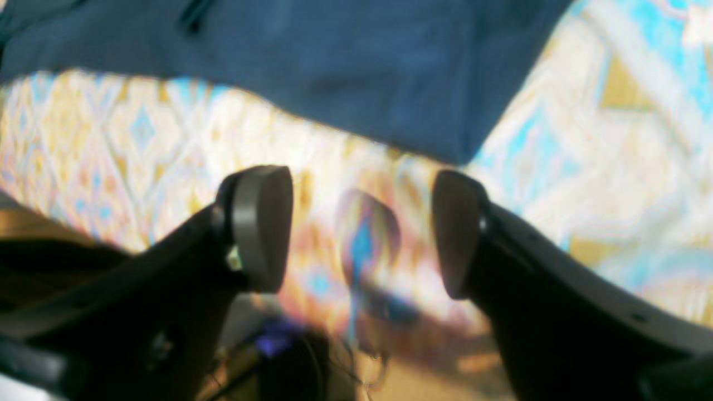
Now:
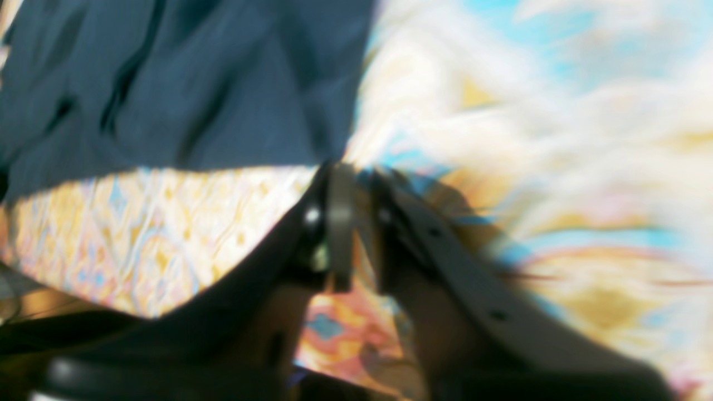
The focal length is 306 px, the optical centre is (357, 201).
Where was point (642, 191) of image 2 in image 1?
out of view
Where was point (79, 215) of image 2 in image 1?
[84, 136]
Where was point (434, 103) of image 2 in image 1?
[585, 94]
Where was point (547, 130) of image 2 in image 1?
[706, 145]
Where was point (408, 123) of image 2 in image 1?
[548, 110]
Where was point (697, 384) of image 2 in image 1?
out of view
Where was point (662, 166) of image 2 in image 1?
out of view
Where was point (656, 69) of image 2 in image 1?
out of view
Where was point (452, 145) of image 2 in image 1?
[595, 141]
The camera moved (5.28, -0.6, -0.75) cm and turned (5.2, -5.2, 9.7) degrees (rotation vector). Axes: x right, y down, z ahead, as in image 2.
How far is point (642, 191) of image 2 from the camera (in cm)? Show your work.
In image 1: out of view, so can't triangulate
Depth ≈ 7.9 cm
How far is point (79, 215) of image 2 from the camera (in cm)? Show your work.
In image 1: (84, 136)
Lens distortion: small
Without the rotation = (84, 136) rotated by (-5.2, 5.2, -9.7) degrees = (128, 209)
Shift in x = 128 - 79 = 49 px
Pixels from centre = 128 - 357 = -229 px
Depth = (focal length × move right - pixels from centre × move ahead) / shift = (306 × 5.28 - (-229) × (-0.75)) / 49 = (1615.68 - 171.75) / 49 = 1443.93 / 49 = 29.5 cm
